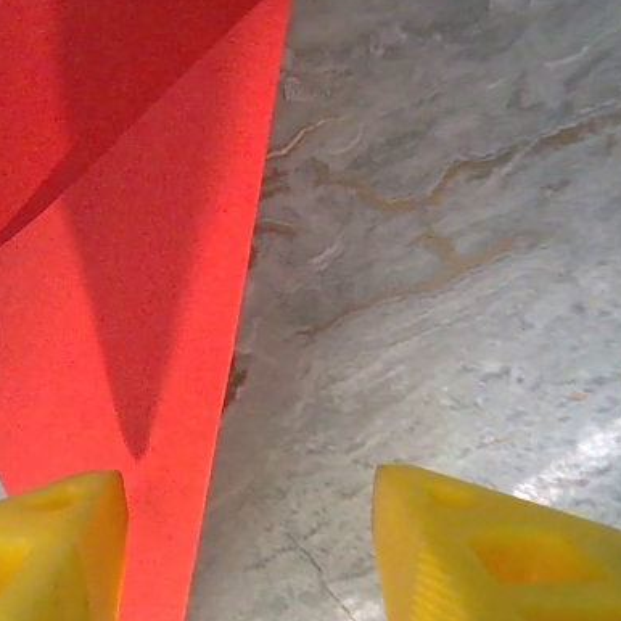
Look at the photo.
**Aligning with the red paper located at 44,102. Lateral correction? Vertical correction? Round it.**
1 inch left, 2 inches up

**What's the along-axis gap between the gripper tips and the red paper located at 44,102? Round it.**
2 inches

